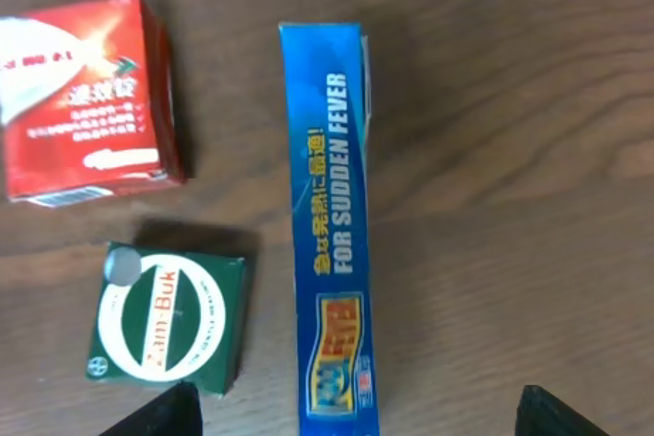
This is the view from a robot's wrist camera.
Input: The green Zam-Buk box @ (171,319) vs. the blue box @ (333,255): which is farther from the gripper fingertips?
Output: green Zam-Buk box
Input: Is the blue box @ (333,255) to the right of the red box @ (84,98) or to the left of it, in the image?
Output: right
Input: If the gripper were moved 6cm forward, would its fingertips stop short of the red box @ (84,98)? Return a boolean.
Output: true
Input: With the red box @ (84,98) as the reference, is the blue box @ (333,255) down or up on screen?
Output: down
